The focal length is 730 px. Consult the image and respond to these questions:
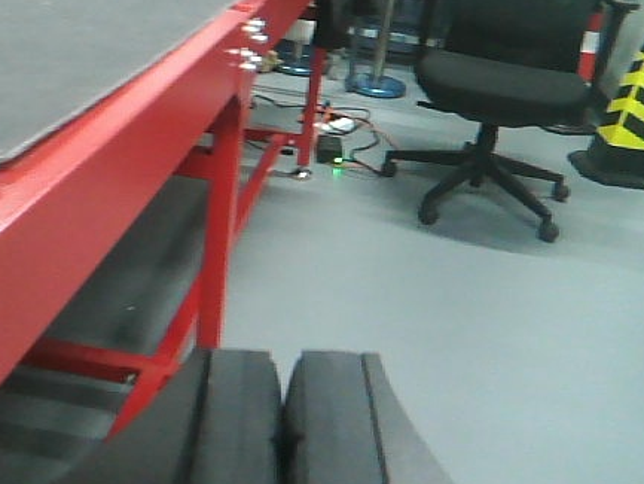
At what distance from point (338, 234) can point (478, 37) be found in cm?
86.7

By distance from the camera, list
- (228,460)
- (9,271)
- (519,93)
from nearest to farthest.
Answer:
(228,460) → (9,271) → (519,93)

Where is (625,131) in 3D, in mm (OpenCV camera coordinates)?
(1144, -417, 2889)

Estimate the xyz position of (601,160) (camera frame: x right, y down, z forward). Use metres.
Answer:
(1.082, -0.318, 2.955)

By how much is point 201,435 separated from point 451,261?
82.94 inches

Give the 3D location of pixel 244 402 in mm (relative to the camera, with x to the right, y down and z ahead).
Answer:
(-11, 22, 102)

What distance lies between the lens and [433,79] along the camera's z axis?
2243 millimetres

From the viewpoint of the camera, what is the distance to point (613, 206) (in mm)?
2714

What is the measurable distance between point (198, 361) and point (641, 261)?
243.1 cm

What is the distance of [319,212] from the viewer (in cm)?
234.4

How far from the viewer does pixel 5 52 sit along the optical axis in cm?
65.2

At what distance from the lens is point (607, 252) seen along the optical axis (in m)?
2.36

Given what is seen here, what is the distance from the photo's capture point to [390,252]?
216.1cm

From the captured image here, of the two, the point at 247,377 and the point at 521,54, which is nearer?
the point at 247,377

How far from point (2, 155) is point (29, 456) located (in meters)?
0.98

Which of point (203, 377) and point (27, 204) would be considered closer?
point (203, 377)

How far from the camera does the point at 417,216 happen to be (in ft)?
7.93

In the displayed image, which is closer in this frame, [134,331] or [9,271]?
[9,271]

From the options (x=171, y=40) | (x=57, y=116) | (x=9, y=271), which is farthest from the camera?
(x=171, y=40)

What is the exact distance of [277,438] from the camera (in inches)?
3.84

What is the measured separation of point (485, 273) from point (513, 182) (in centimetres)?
47.4

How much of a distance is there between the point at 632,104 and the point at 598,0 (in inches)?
22.06

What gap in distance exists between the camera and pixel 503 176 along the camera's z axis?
2.49 m
